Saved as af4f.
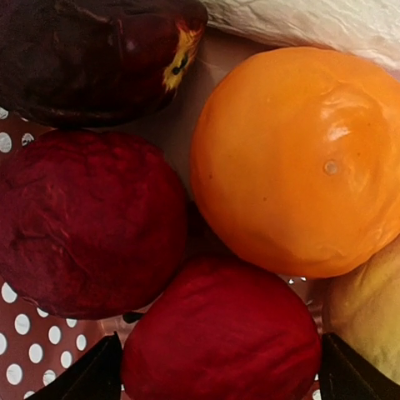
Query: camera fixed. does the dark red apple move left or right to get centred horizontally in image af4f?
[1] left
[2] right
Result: [2]
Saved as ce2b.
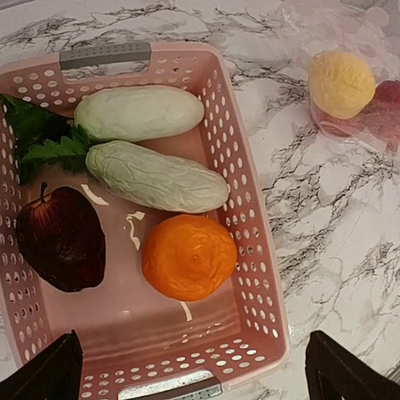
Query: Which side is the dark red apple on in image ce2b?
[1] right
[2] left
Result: [2]
